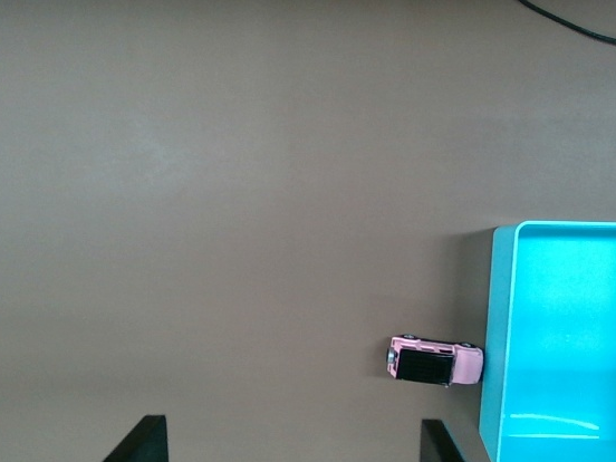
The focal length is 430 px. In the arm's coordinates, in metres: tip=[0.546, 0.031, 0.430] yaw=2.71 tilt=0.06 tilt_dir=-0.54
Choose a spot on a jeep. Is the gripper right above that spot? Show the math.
Jeep: pixel (434, 362)
Spot straight below the gripper: (333, 278)
Offset right in the image ≈ 0.130 m
Offset up in the image ≈ -0.102 m
Image right, in the arm's axes = (cos(yaw), sin(yaw)) = (cos(2.71), sin(2.71)) = (-0.908, 0.418)
Image up, in the arm's axes = (-sin(yaw), cos(yaw)) = (-0.418, -0.908)
Move = offset right × image right + offset up × image up = 0.130 × (-0.908, 0.418) + (-0.102) × (-0.418, -0.908) = (-0.075, 0.147) m
Target = tip + move = (0.546, 0.031) + (-0.075, 0.147) = (0.471, 0.178) m
Length of the move = √((-0.075)² + 0.147²) = 0.165 m
Lined up (within 0.02 m)? 0.165 ≥ 0.02, so no
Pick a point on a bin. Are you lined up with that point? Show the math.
Bin: pixel (502, 367)
Spot straight below the gripper: (333, 278)
Offset right in the image ≈ 0.205 m
Offset up in the image ≈ -0.099 m
Image right, in the arm's axes = (cos(yaw), sin(yaw)) = (cos(2.71), sin(2.71)) = (-0.908, 0.418)
Image up, in the arm's axes = (-sin(yaw), cos(yaw)) = (-0.418, -0.908)
Move = offset right × image right + offset up × image up = 0.205 × (-0.908, 0.418) + (-0.099) × (-0.418, -0.908) = (-0.145, 0.176) m
Target = tip + move = (0.546, 0.031) + (-0.145, 0.176) = (0.401, 0.207) m
Length of the move = √((-0.145)² + 0.176²) = 0.228 m
Lined up (within 0.02 m)? 0.228 ≥ 0.02, so no
